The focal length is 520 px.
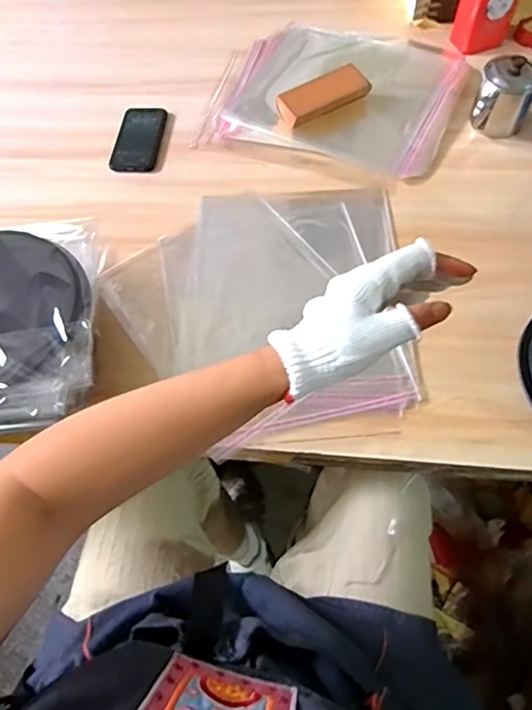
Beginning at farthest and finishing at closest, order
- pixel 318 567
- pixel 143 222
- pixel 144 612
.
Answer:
pixel 143 222 → pixel 318 567 → pixel 144 612

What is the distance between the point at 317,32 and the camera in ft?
3.093

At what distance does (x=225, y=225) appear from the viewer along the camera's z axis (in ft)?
2.571

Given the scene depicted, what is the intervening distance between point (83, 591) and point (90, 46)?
3.232ft

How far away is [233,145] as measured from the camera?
854 millimetres

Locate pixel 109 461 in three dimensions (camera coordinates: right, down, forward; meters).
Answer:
(-0.105, 0.071, 0.350)

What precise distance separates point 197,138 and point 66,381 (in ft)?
1.688

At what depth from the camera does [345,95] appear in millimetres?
849

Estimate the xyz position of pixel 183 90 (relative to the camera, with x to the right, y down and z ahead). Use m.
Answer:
(-0.151, -0.485, 0.920)

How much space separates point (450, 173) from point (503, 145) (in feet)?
0.373

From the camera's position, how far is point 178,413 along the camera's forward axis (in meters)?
0.360

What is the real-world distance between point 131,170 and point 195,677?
0.733 meters

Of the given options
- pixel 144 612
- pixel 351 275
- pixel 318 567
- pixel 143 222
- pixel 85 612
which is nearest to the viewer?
pixel 351 275

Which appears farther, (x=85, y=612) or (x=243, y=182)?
(x=243, y=182)

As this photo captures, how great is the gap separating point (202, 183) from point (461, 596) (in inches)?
38.03

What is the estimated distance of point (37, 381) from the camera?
549mm

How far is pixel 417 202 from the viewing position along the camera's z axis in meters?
0.792

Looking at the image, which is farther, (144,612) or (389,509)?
(389,509)

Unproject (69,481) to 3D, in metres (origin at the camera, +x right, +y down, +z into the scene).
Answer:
(-0.129, 0.083, 0.342)

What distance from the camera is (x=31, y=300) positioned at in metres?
0.590

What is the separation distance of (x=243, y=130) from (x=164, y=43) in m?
0.322

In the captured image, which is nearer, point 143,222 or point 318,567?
point 318,567

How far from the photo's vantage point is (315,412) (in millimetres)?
644
